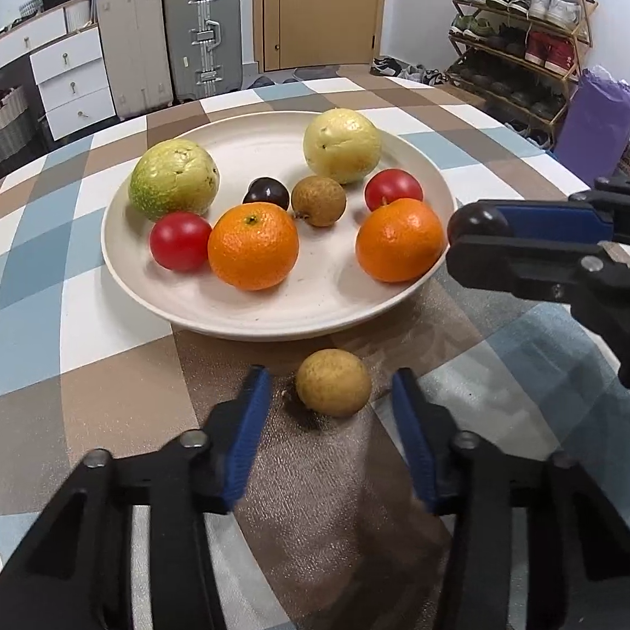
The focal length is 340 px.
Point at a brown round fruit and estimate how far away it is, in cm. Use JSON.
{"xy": [316, 197], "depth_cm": 16.6}
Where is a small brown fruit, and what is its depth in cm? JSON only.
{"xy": [332, 383], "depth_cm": 11.0}
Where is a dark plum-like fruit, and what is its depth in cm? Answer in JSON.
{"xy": [271, 190], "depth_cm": 17.2}
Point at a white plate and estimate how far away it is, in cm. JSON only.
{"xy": [326, 293], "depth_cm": 15.7}
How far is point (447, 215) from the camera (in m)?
0.170
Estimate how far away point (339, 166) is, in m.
0.186
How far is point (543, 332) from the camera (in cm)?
15.3
